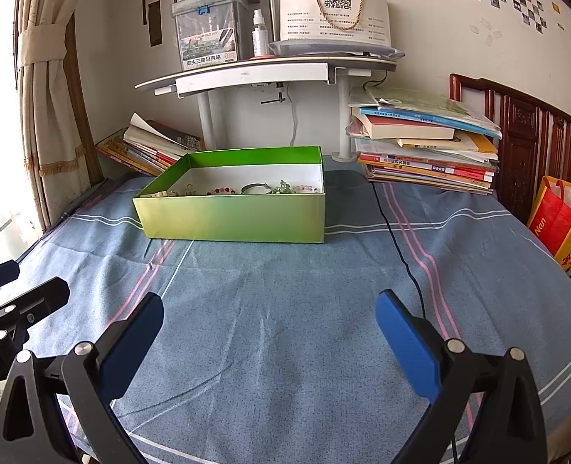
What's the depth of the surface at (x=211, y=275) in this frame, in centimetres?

That's 29.9 cm.

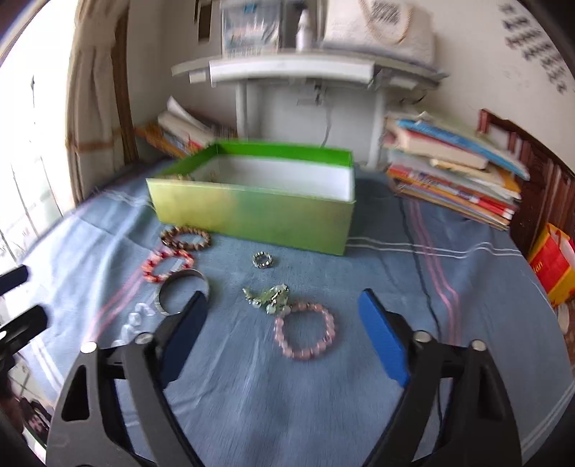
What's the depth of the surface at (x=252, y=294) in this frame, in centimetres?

That's 21.3 cm.

